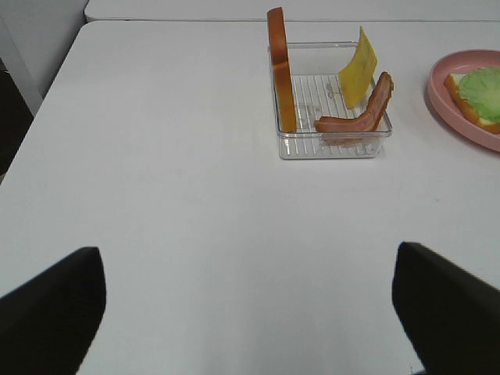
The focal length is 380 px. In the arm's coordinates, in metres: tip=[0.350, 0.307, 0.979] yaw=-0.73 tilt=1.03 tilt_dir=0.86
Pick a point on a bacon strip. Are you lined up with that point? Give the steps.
Bacon strip: pixel (367, 123)
Where the gripper would land if lowered vertically: below the picture
Error right in the picture ≈ 0.153 m
Error up in the picture ≈ 0.303 m
Picture right, in the arm's axes = (cos(yaw), sin(yaw)) = (cos(-0.73), sin(-0.73)) = (0.745, -0.667)
Picture up, in the arm's axes = (-sin(yaw), cos(yaw)) = (0.667, 0.745)
Move = error right × picture right + error up × picture up = 0.153 × (0.745, -0.667) + 0.303 × (0.667, 0.745) = (0.316, 0.124) m
Target = tip + move = (0.350, 0.307) + (0.316, 0.124) = (0.666, 0.431) m
Length of the move = √(0.316² + 0.124²) = 0.339 m
Lined up (within 0.02 m)? 0.339 ≥ 0.02, so no
